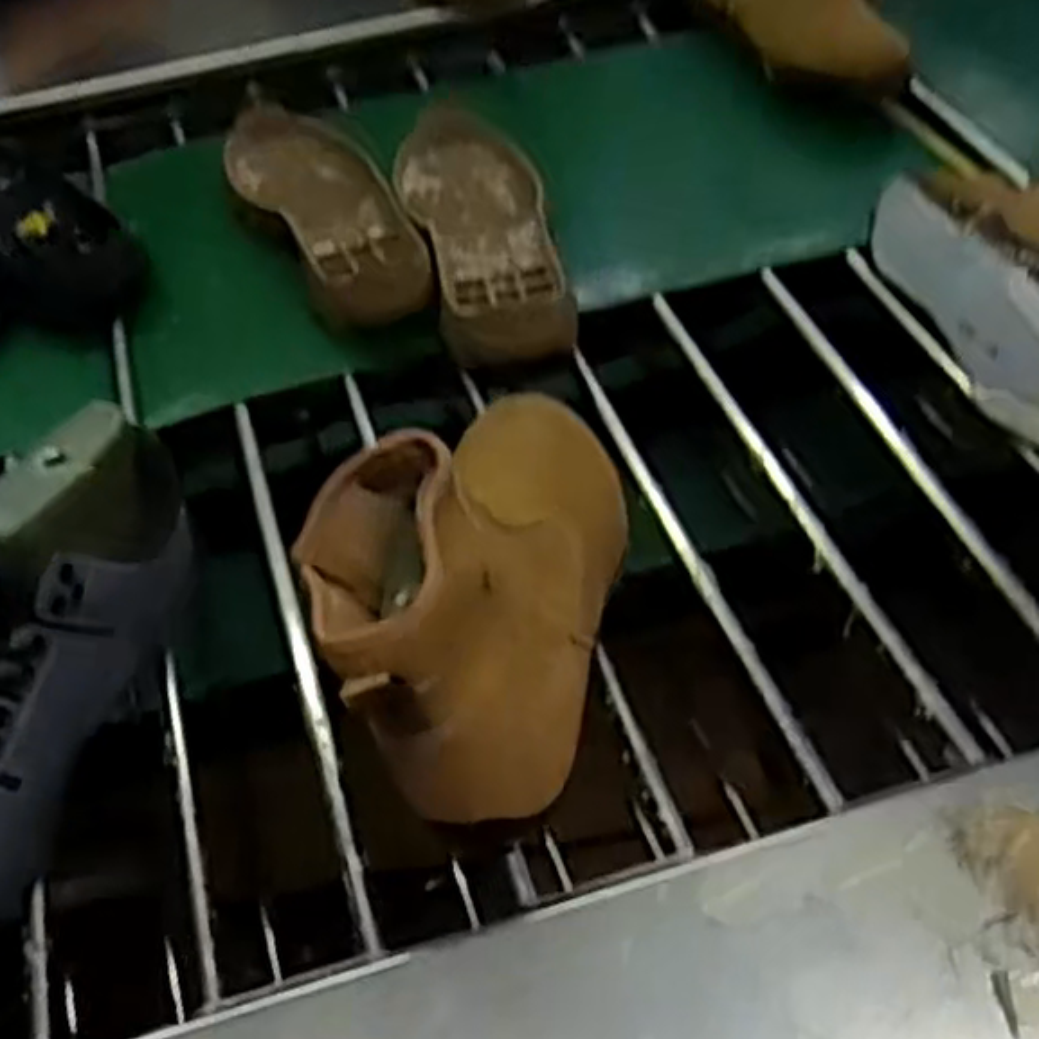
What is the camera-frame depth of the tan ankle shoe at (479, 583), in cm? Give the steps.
Edges: (504, 396), (504, 824)
Real size parallel to the image plane ≈ 19.3 cm
Apparent size = 824 − 396 = 428 px
Focal length ≈ 1220 px
Distance from the camera = focal length × real size ÷ apparent size = 1220 × 19.3 ÷ 428 = 55.0 cm
